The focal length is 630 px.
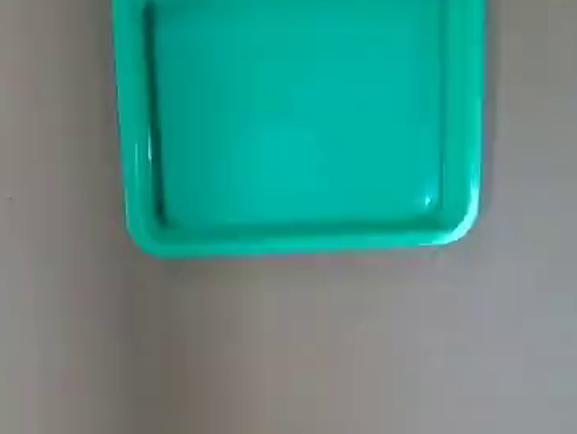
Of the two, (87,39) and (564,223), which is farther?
(564,223)

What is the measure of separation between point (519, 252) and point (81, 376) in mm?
459

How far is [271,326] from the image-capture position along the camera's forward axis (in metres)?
0.627

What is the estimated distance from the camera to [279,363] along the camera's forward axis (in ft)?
2.074

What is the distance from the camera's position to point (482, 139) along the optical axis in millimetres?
632

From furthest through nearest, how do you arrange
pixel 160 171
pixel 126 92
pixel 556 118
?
1. pixel 556 118
2. pixel 160 171
3. pixel 126 92

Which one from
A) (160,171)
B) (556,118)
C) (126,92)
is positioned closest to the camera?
(126,92)

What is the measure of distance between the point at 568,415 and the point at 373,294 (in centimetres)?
24.8

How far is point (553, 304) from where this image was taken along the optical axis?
25.91 inches

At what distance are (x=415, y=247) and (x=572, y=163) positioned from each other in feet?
0.561

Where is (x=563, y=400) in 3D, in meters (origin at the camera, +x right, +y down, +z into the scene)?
(0.284, 0.193, 0.671)

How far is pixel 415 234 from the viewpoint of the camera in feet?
2.008

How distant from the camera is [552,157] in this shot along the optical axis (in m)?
0.642

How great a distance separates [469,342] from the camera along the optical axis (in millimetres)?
652

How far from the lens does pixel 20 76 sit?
57.5cm

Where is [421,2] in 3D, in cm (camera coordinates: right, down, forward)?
(12.0, -19.7, 61.2)

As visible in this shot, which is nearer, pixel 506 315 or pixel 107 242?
pixel 107 242

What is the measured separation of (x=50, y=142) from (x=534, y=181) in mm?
470

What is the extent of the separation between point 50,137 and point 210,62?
0.168 meters

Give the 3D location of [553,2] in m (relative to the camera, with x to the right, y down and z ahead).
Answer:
(0.243, -0.197, 0.626)

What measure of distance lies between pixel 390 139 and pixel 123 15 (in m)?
0.273

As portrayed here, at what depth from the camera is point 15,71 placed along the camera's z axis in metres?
0.574

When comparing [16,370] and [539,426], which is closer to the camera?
[16,370]
